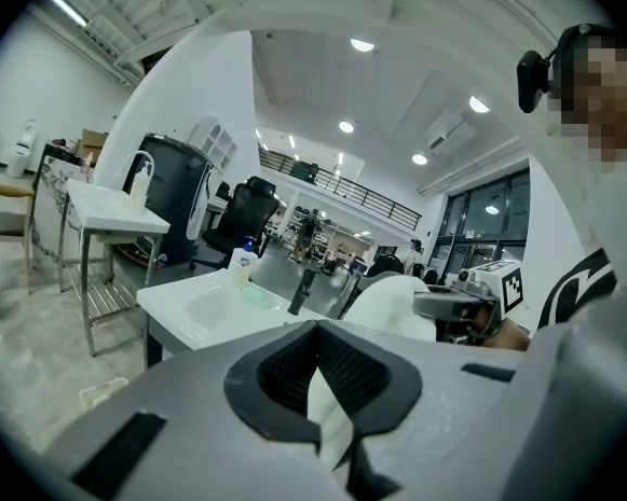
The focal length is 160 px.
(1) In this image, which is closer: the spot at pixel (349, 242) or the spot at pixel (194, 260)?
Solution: The spot at pixel (194, 260) is in front.
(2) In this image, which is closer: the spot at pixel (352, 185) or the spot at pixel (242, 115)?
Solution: The spot at pixel (242, 115) is in front.
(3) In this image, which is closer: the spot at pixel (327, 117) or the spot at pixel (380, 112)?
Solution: The spot at pixel (380, 112) is in front.
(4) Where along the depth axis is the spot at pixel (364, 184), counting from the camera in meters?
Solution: It's about 6.61 m away.
